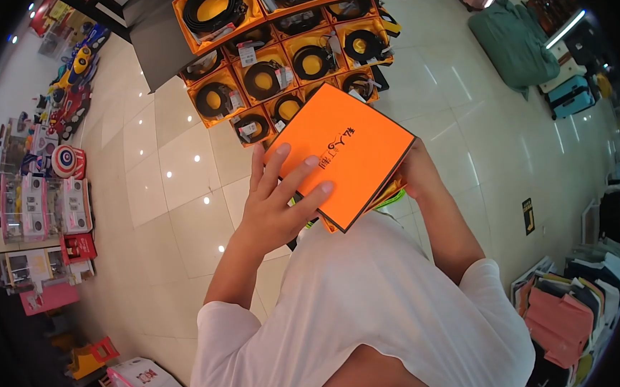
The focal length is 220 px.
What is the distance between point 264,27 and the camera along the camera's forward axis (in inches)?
18.59

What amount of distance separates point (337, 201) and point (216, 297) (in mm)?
283

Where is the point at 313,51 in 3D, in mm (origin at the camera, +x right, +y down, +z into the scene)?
(12, -413, 541)

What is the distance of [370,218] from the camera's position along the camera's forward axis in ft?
1.304

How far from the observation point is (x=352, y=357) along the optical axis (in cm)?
16.5

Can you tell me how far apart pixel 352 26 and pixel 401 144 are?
50.5 cm

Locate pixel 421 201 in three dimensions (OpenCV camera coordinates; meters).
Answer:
(0.178, 0.011, 0.316)

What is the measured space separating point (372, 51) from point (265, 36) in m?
0.324

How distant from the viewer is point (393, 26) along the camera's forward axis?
0.775 meters

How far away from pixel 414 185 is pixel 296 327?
25.4cm

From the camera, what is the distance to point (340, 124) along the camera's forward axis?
0.266m

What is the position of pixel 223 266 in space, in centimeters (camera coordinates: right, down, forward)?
(-13.9, 11.9, 32.2)

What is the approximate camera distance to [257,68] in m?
0.548

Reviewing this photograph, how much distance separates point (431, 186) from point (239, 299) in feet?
1.234

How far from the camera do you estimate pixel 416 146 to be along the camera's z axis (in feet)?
0.978

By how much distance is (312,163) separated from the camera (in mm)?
253

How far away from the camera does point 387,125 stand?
25.1cm
